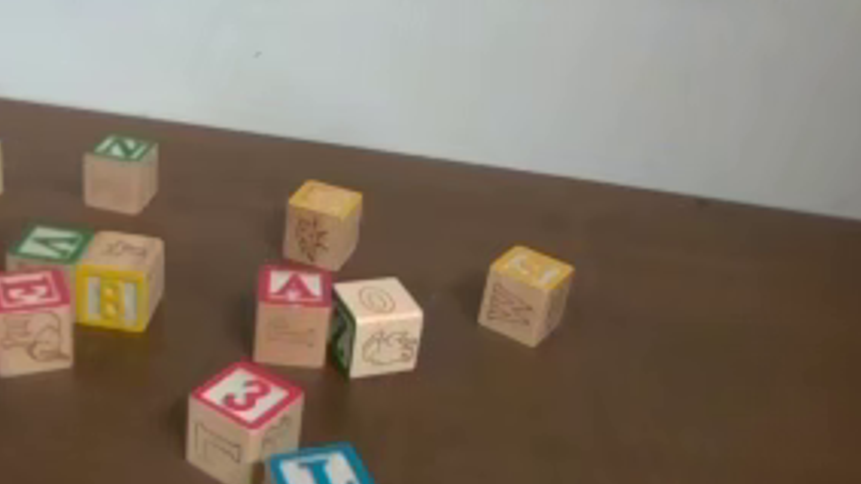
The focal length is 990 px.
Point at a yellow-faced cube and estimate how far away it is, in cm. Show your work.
Position in the image: (530, 281)
Endpoints: (508, 337), (541, 255)
Size in pixels = √((541 − 508)² + (337 − 255)²) = 88 px
True size ≈ 4.1 cm
Depth = focal length × true size ÷ size in pixels = 990 × 4.1 ÷ 88 = 46.1 cm
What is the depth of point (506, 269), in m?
0.452
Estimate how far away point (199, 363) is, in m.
0.416
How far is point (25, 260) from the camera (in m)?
0.414
